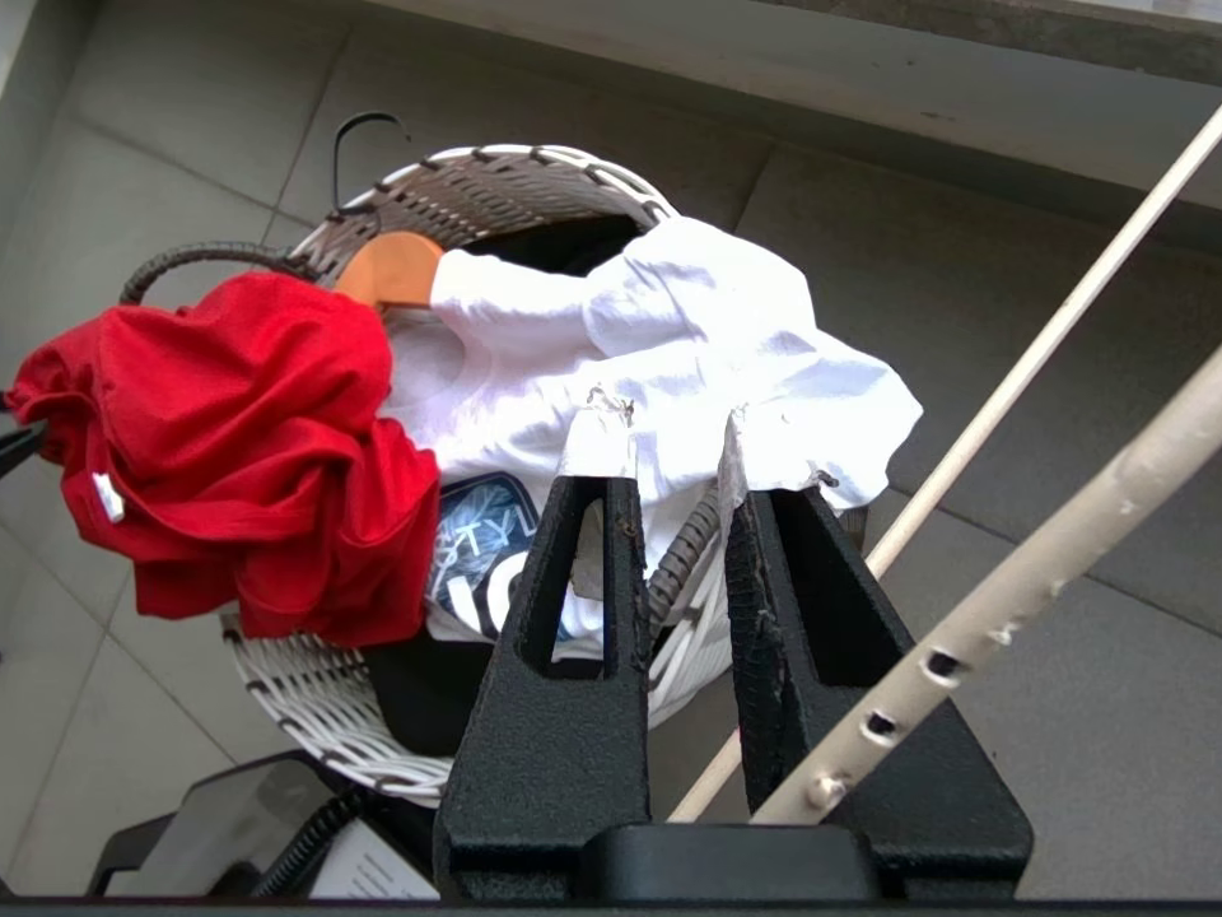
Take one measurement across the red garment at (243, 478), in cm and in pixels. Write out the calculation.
True size ≈ 15.9 cm
Endpoints: (88, 541), (390, 420)
Size in pixels = √((390 - 88)² + (541 - 420)²) = 325 px
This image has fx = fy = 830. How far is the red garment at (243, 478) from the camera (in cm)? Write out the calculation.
Depth = focal length × true size / size in pixels = 830 × 15.9 / 325 = 40.6 cm
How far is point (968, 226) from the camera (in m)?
0.643
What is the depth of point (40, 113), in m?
1.274
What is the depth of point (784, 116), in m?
0.679
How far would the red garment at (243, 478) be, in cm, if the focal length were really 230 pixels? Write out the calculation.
Depth = focal length × true size / size in pixels = 230 × 15.9 / 325 = 11.3 cm
